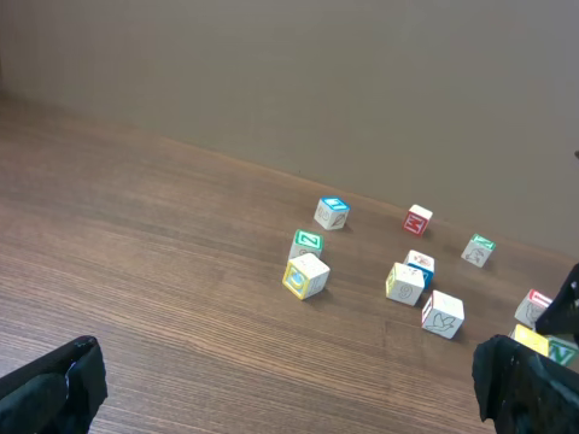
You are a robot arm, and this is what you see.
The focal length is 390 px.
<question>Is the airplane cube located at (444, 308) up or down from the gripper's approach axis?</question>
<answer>down</answer>
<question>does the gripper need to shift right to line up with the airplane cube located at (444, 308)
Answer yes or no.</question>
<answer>yes</answer>
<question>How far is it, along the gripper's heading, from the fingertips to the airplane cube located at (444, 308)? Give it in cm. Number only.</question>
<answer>22.8</answer>
